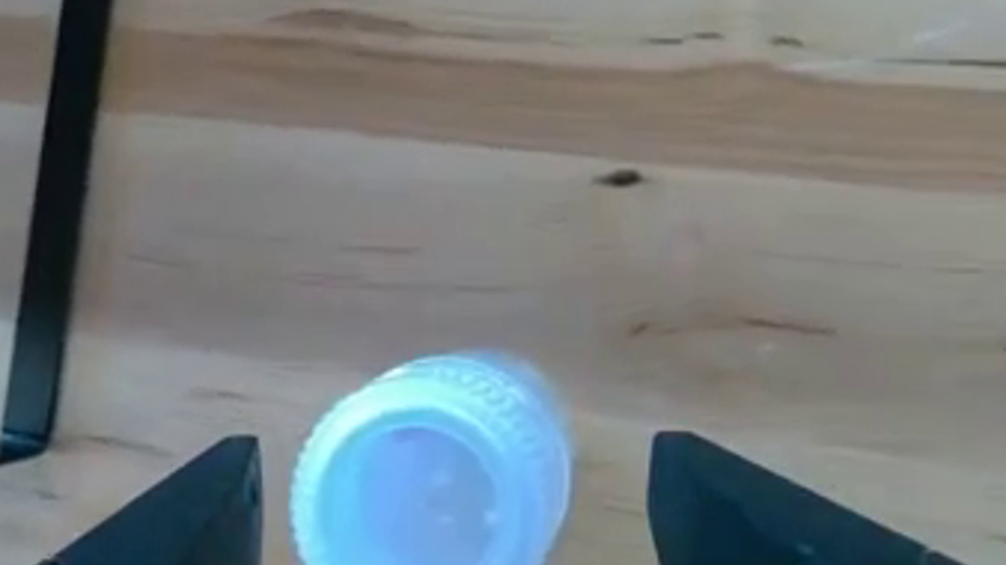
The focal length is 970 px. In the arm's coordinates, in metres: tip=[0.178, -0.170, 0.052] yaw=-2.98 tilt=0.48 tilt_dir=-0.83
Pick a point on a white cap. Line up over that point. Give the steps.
White cap: at (436, 456)
Where the gripper would land: (478, 469)
Error right in the image ≈ -0.005 m
Error up in the image ≈ 0.002 m
Image right, in the arm's axes = (cos(yaw), sin(yaw)) = (cos(-2.98), sin(-2.98)) = (-0.987, -0.161)
Image up, in the arm's axes = (-sin(yaw), cos(yaw)) = (0.161, -0.987)
Move = error right * image right + error up * image up = -0.005 * (-0.987, -0.161) + 0.002 * (0.161, -0.987) = (0.005, -0.001) m
Target = tip + move = (0.178, -0.170) + (0.005, -0.001) = (0.183, -0.171) m
Distance to move = sqrt(0.005^2 + (-0.001)^2) = 0.005 m
Lined up to begin with (within 0.02 m)? 0.005 < 0.02, so yes
